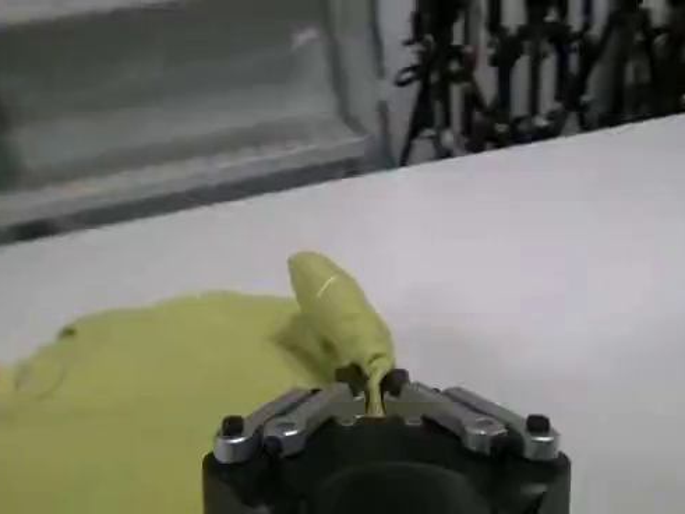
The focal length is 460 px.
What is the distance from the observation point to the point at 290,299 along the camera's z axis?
1.133 ft

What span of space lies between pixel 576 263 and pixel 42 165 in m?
1.394

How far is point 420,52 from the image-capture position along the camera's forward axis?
1.221 m

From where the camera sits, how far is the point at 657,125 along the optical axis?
0.634m

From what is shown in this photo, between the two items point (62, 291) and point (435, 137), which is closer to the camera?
point (62, 291)

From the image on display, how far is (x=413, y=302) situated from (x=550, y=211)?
19.5cm

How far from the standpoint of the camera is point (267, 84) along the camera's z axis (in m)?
1.304

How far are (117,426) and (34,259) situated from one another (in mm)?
358

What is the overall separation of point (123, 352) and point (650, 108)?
1.488 metres

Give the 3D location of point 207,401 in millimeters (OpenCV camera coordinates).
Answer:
(-73, 78, 246)

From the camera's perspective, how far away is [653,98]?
127.5cm

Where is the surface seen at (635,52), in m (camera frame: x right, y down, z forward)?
(0.779, -0.543, 1.219)

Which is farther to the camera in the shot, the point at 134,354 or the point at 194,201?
the point at 194,201

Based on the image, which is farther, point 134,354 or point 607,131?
point 607,131

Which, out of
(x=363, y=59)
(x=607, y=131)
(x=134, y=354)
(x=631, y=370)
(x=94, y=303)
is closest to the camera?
(x=631, y=370)

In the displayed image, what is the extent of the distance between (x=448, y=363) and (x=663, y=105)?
1.347m

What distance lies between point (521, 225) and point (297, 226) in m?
0.219

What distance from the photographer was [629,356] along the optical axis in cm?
25.1

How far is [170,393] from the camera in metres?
0.255

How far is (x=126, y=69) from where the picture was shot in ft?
4.015

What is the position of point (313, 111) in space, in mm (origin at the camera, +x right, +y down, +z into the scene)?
(-85, -427, 1354)

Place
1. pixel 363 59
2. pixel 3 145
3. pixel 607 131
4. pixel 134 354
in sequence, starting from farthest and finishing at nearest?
pixel 3 145 → pixel 363 59 → pixel 607 131 → pixel 134 354

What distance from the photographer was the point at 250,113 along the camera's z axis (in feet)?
4.355
